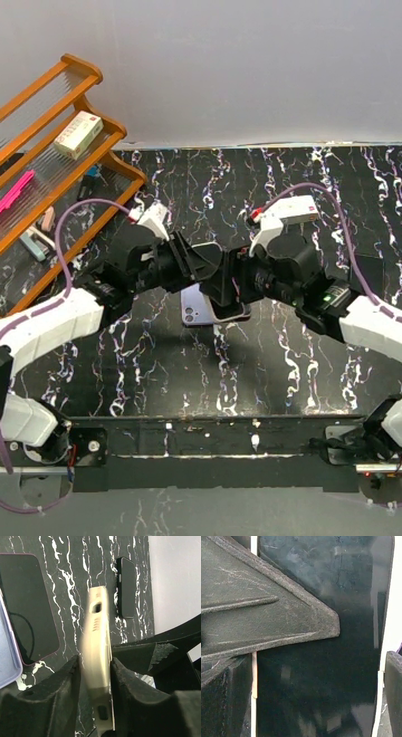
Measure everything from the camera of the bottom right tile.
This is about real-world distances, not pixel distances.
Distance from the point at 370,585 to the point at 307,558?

1.4 inches

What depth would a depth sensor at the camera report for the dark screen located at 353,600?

5.2 inches

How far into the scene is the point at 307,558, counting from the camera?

5.0 inches

